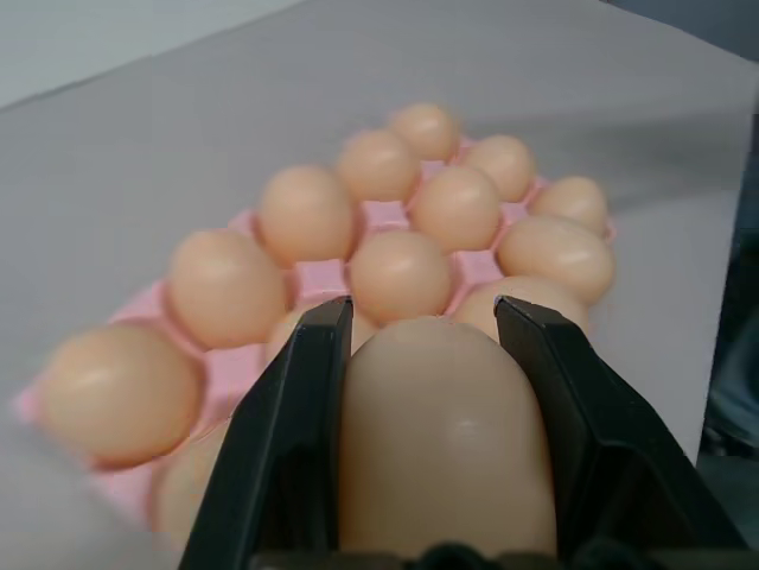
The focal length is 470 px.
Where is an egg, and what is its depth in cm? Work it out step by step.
Pixel: (120, 392)
Opposite edges: (56, 352), (186, 435)
Apparent size = sqrt((186 - 56)^2 + (435 - 352)^2) = 154 px
Actual size: about 4.3 cm
Depth = focal length * actual size / apparent size = 470 * 4.3 / 154 = 13.1 cm
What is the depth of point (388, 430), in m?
0.071
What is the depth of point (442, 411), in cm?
7.1
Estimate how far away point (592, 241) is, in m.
0.192
